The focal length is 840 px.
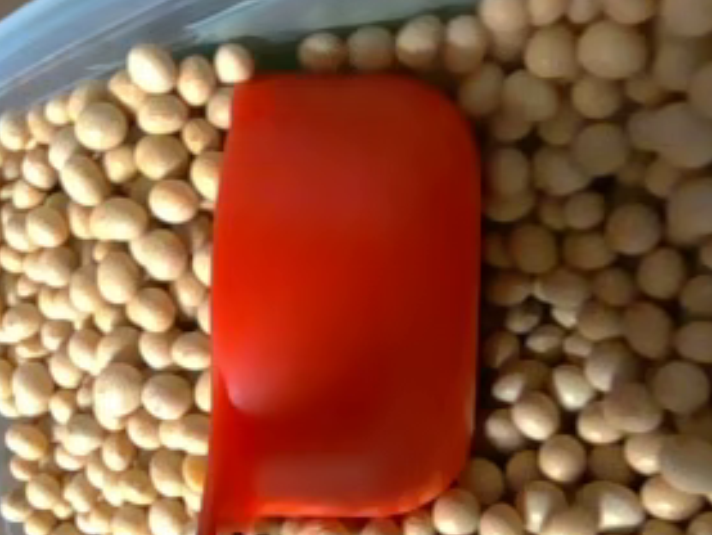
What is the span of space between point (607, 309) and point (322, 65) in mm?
46

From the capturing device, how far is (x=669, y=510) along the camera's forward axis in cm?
10.3

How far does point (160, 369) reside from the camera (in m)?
0.128

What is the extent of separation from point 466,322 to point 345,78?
3.4 cm

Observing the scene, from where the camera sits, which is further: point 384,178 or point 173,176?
point 173,176

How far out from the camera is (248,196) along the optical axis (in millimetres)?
101

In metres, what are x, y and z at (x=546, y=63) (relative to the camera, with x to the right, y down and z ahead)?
(0.021, -0.023, 0.102)

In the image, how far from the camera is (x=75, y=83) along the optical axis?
0.119m

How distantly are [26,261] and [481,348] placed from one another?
0.246 feet

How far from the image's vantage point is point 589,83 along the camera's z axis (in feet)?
0.334

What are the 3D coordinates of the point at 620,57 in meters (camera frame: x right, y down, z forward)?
(0.027, -0.022, 0.099)

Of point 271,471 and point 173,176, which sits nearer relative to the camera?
point 271,471

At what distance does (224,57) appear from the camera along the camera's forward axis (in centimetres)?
11.2

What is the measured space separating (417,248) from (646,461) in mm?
36

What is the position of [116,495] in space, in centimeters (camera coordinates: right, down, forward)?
(-4.0, 3.8, 13.3)

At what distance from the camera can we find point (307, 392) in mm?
97

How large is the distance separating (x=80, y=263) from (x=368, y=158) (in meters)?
0.056

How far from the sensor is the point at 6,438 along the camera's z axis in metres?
0.137

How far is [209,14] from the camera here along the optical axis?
106 millimetres

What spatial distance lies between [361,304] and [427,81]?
31 mm
